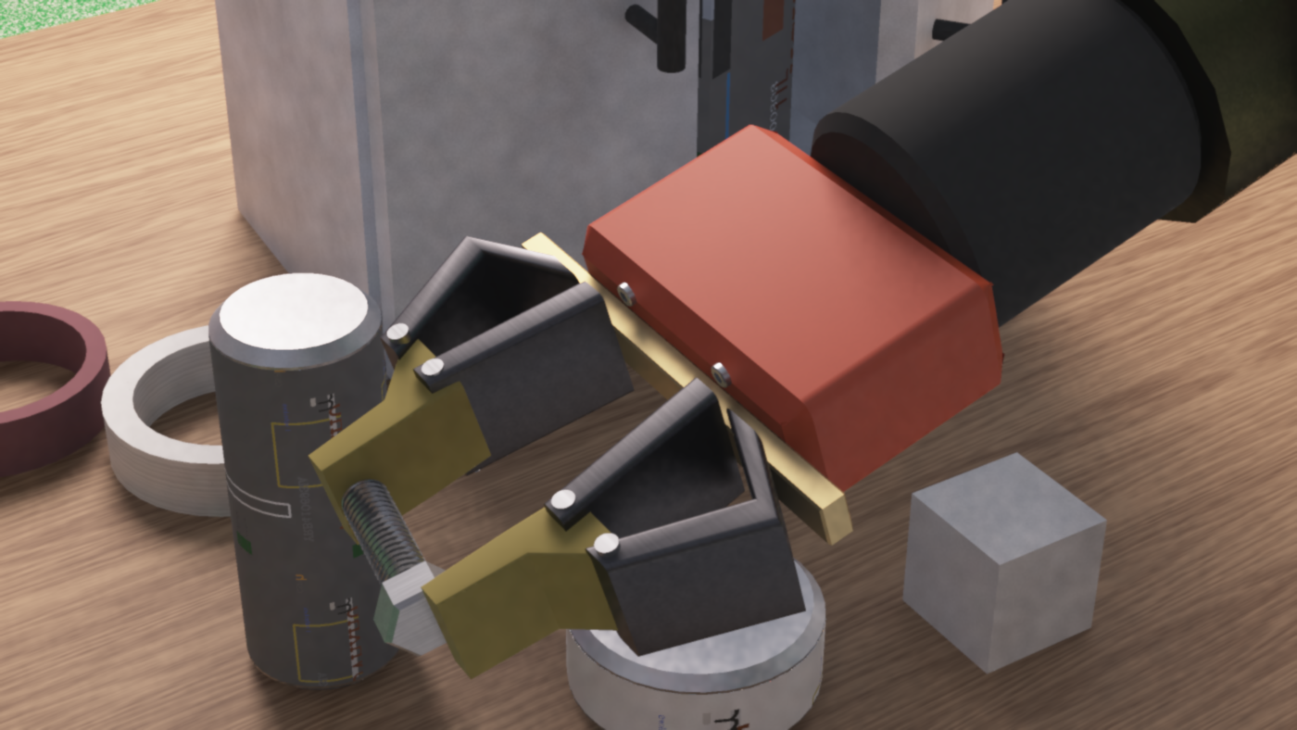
1. Say how much deeper point (16,90) sits than the can seen at (283,516).
a. 90 cm
b. 43 cm
b
2. Say how much deeper point (327,532) sits than the bolt seen at (394,568).
a. 71 cm
b. 44 cm
c. 27 cm
c
3. Say how much deeper point (127,120) sits than the block seen at (1002,560).
a. 37 cm
b. 62 cm
a
4. Please identify which of point (413,514) and point (477,584) is nearest the camera.
a. point (413,514)
b. point (477,584)
b
5. Compute the depth of point (137,335) in camera coordinates.
a. 20 cm
b. 91 cm
c. 9 cm
d. 42 cm
b
6. What is the depth value of point (630,10)?
a. 189 cm
b. 284 cm
c. 125 cm
d. 83 cm
d
